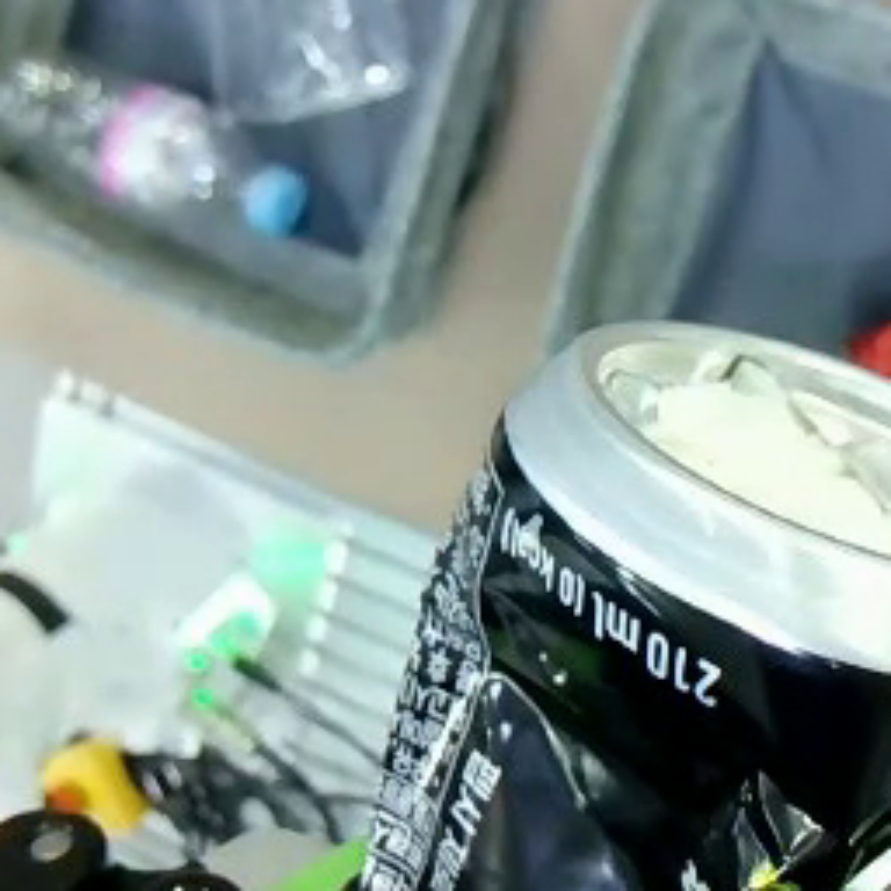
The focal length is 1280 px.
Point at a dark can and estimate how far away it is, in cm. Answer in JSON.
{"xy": [722, 649], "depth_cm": 8.7}
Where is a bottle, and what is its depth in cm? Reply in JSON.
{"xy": [147, 151], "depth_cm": 57.9}
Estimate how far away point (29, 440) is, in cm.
190.9
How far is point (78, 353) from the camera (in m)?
0.687
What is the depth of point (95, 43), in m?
0.626
